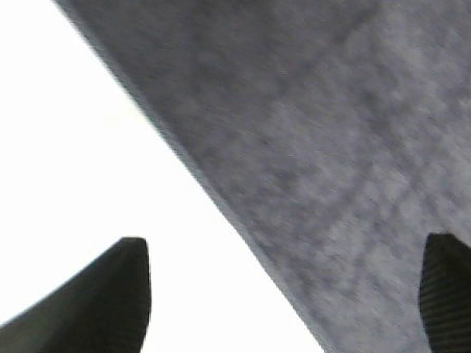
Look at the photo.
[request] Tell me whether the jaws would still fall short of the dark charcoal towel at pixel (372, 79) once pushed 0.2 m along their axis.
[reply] No
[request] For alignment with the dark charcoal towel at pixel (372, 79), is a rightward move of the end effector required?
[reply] Yes
